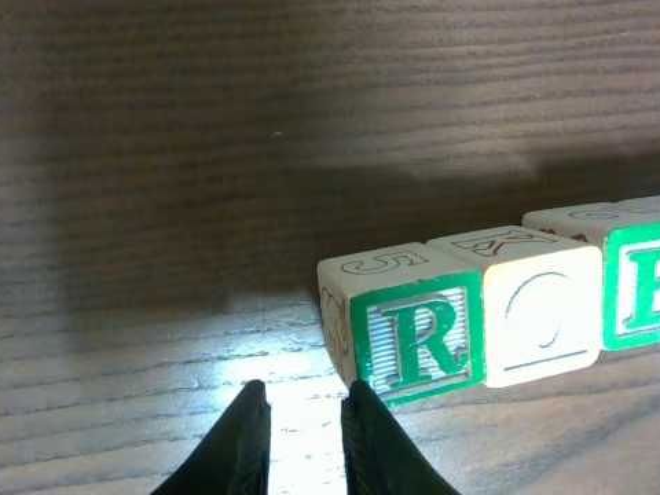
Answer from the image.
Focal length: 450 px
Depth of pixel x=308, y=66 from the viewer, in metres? Approximately 0.110 metres
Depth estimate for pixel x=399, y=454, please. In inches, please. Approximately 2.6 inches
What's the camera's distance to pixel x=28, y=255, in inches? Approximately 4.0 inches
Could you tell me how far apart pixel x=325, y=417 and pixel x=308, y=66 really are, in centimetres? Approximately 9.6 centimetres
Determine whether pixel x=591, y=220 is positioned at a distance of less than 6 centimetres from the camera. No
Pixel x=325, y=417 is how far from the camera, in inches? Approximately 5.1 inches
